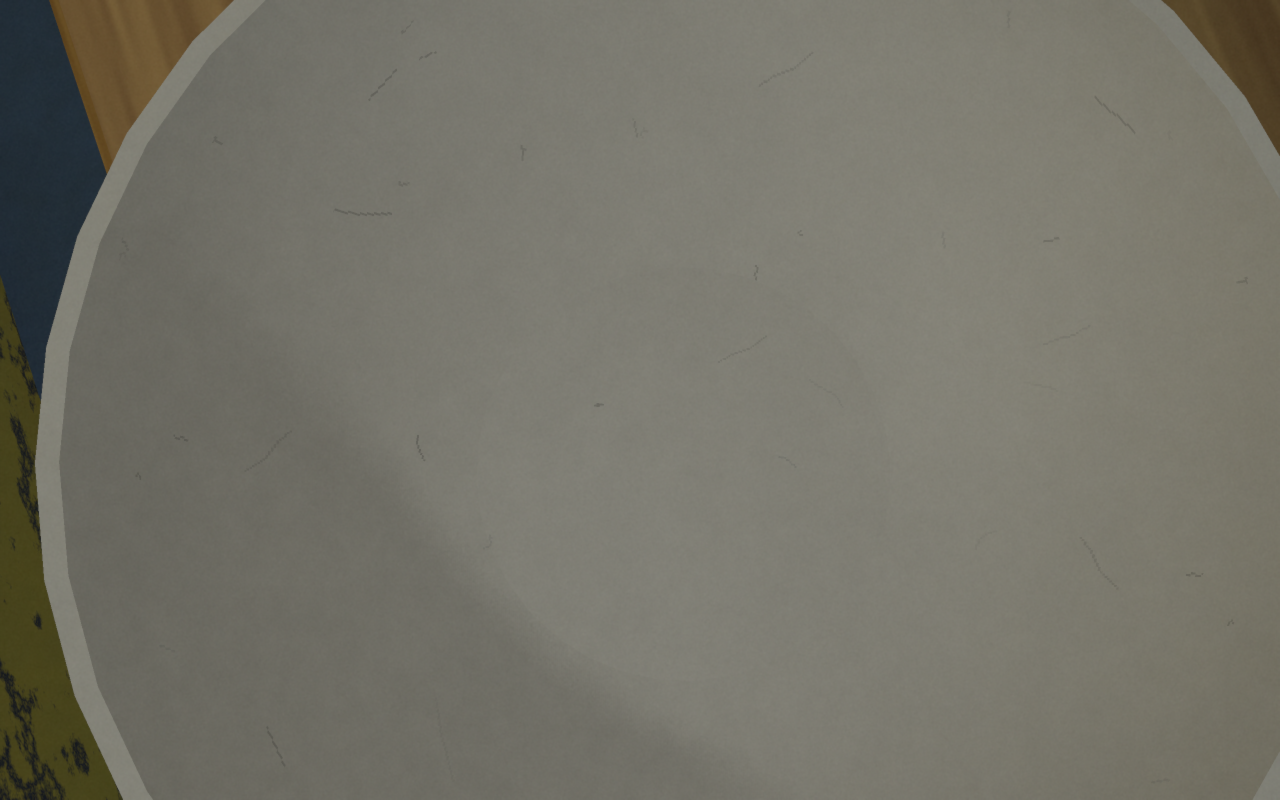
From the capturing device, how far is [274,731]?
208 mm

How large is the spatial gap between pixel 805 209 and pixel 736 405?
35 millimetres

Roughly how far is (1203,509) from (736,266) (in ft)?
0.271

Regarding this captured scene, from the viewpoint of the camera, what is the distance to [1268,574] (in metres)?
0.199

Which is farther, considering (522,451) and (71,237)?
(71,237)

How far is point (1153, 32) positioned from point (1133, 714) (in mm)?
95

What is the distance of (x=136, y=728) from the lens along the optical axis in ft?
0.605

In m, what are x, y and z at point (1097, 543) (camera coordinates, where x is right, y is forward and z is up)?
(0.070, 0.225, -0.022)

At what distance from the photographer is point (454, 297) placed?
0.241 metres

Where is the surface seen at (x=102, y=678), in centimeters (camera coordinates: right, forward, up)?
(-6.7, 18.3, -3.5)

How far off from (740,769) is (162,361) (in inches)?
4.23

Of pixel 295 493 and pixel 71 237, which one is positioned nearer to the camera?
pixel 295 493

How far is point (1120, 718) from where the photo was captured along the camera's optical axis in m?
0.211

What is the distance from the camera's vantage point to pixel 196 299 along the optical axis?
21.0cm

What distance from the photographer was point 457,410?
0.241 m

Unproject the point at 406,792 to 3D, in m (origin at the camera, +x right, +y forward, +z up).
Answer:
(-0.034, 0.216, -0.058)

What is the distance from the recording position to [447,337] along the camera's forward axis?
0.241 meters

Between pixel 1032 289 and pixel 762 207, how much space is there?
46 millimetres

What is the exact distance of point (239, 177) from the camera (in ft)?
0.687

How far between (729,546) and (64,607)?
103 millimetres
